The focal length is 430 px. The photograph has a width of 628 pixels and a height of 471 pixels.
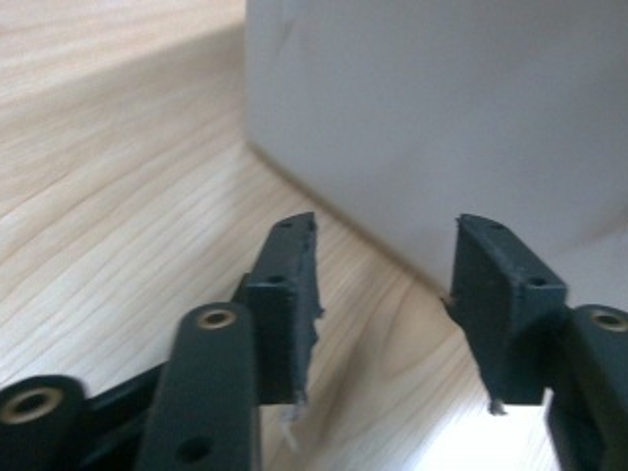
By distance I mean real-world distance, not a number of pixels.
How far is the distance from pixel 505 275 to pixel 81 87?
19.2 cm

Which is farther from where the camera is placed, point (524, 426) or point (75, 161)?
point (75, 161)

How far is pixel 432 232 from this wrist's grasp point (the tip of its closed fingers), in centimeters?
3.0

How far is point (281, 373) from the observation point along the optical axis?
0.261 ft

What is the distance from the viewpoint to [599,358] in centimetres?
5.9

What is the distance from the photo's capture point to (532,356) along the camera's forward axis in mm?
75

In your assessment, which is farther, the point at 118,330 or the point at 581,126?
the point at 118,330

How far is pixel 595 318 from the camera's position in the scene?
6.8cm

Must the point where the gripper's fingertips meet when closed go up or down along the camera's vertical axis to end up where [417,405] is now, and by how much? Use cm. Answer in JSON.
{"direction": "down", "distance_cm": 4.6}

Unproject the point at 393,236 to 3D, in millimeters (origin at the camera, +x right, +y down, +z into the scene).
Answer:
(29, 0, 153)

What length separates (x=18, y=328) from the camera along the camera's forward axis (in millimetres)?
128

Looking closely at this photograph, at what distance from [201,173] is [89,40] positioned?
0.101 m

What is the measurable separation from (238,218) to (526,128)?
0.344ft

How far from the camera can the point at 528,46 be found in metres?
0.086

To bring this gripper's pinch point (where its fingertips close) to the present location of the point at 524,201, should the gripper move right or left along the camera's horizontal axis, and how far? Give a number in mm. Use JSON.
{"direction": "right", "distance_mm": 37}

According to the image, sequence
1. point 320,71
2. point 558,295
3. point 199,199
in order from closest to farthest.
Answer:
point 558,295, point 320,71, point 199,199

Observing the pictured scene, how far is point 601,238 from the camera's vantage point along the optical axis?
0.101 m

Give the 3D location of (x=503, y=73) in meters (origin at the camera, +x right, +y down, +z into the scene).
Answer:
(0.043, -0.037, 0.093)

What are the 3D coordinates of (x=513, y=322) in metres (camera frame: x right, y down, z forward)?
(0.036, 0.016, 0.073)

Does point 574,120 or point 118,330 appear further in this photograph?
point 118,330

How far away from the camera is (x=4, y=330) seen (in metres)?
0.127

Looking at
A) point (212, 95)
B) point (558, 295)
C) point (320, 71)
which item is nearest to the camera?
point (558, 295)

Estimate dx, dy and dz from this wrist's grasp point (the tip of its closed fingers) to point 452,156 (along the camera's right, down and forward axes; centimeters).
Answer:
(2.0, -3.0, 0.3)

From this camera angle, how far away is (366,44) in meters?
0.112

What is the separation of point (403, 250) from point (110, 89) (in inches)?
5.76

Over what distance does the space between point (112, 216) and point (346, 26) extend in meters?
0.102

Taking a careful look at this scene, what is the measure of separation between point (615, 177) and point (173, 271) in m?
0.130
